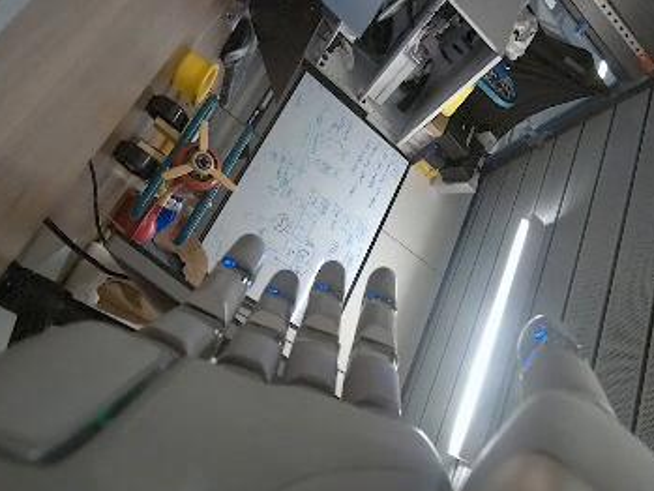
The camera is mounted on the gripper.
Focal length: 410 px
Of the point at [163, 145] and the point at [225, 81], the one in front from the camera's view is the point at [163, 145].
Along the optical axis, the point at [623, 83] is offset behind the point at [135, 124] by 1.27m.
The real-world distance between the point at [379, 152] and the point at [225, 81] is approximately 1.27m.
The camera depth at the point at [401, 55] is 2.15m.
The point at [379, 152] has a depth from the camera of 2.38m.
The point at [327, 130] appears at a camera distance of 2.28m.
